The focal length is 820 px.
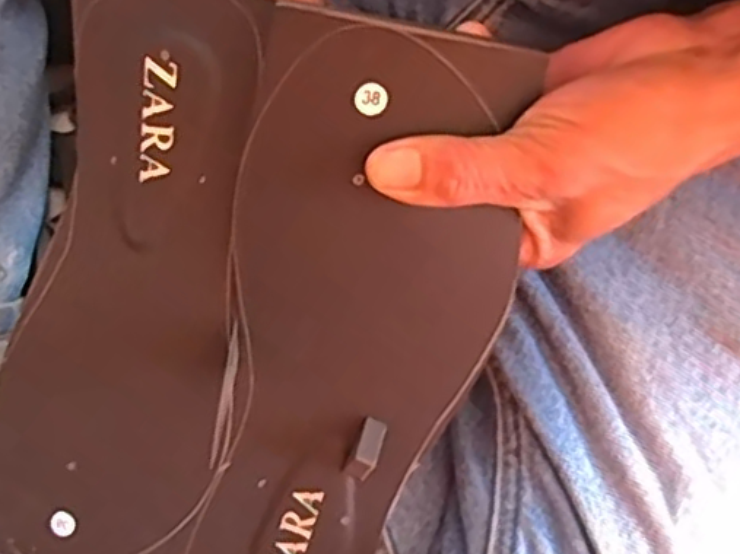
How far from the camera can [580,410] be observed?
0.335 m

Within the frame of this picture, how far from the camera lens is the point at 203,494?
0.328 m

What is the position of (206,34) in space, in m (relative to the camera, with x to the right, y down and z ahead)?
(-0.059, -0.087, 0.289)

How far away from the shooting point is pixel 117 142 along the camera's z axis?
303mm

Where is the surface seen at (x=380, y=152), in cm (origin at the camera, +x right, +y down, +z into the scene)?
(0.3, -4.1, 27.3)

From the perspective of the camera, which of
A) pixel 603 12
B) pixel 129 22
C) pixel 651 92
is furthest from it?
pixel 603 12

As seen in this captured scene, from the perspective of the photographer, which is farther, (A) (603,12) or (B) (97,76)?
(A) (603,12)

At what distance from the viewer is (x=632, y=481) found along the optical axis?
1.057 ft

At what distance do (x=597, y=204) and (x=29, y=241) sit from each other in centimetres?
27.3

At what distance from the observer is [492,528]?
12.40 inches

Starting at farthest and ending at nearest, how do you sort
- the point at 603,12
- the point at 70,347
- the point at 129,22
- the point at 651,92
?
1. the point at 603,12
2. the point at 70,347
3. the point at 129,22
4. the point at 651,92

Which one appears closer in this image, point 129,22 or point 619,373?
point 129,22

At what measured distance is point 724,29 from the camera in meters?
0.281

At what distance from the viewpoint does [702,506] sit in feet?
1.068

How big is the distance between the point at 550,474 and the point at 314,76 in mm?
171

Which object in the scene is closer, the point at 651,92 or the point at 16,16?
the point at 651,92

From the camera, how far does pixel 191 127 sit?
11.66 inches

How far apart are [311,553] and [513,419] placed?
9.7cm

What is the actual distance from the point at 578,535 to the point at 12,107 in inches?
12.37

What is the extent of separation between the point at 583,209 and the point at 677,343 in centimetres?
10.0

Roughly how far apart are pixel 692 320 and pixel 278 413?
0.174m

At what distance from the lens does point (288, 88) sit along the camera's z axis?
10.71 inches

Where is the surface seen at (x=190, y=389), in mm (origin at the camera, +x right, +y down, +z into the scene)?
(-72, 45, 321)
